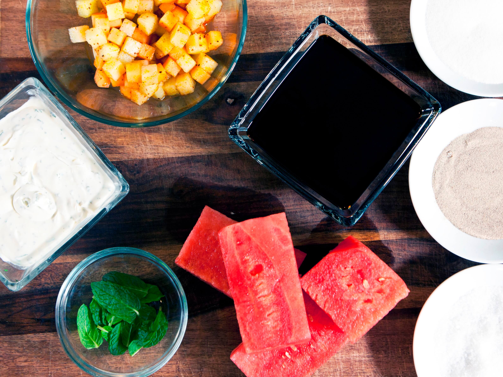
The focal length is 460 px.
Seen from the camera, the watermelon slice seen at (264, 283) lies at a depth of 30.3 cm.
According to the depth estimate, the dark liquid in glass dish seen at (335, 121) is 31.4 cm from the camera.
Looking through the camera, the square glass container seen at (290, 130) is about 31.7 cm away.
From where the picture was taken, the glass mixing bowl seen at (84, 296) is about 33.4 cm away.
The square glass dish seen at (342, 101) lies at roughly 31.6 cm from the camera.
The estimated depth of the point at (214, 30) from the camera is 31.2 cm.
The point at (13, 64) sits 33.4 cm from the camera.
